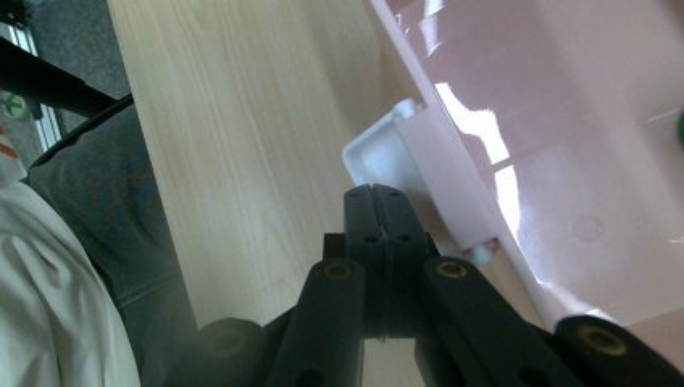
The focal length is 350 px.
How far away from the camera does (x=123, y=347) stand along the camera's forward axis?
32.3cm

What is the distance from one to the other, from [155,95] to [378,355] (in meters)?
0.228

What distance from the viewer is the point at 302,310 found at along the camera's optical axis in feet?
0.205

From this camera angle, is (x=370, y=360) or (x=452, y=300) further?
(x=370, y=360)

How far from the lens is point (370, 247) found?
86 millimetres

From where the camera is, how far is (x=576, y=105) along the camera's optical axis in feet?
0.590

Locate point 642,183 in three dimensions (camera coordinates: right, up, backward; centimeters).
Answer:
(15.0, 0.5, -17.3)

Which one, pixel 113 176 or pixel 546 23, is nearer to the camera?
pixel 546 23

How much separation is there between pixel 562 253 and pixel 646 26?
4.71 inches

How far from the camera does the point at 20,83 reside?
1.258ft

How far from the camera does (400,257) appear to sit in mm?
85

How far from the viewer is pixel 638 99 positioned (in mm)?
173

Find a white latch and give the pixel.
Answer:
(379, 153)

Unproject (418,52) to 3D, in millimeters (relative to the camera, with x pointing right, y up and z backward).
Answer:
(44, 81, -201)

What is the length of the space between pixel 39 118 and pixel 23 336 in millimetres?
1114

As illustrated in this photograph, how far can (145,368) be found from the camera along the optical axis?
1.072 feet

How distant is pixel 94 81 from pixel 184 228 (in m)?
1.009
